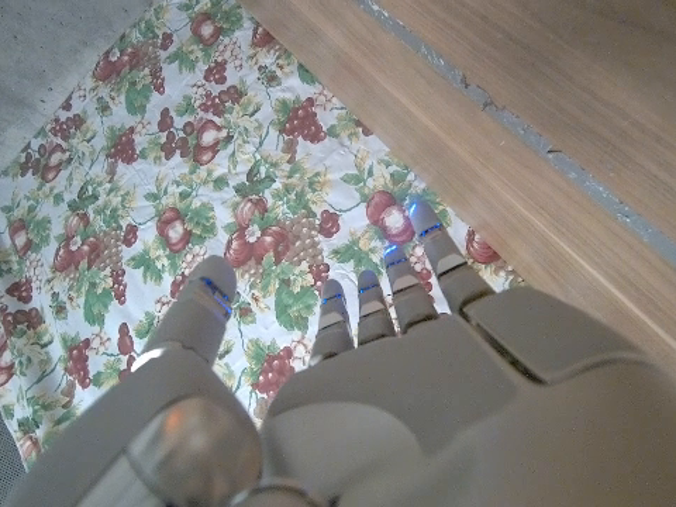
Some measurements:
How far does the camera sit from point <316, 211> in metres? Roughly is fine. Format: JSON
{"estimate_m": 0.55}
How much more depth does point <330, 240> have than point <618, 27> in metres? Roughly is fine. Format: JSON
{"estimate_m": 0.40}
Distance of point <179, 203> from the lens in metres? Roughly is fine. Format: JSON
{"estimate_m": 0.65}
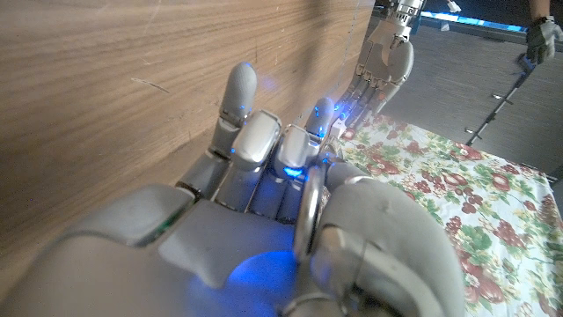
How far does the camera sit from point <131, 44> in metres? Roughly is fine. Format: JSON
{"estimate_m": 0.17}
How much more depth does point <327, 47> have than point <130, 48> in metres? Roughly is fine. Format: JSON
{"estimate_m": 0.36}
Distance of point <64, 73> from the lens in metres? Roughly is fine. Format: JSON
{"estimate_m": 0.14}
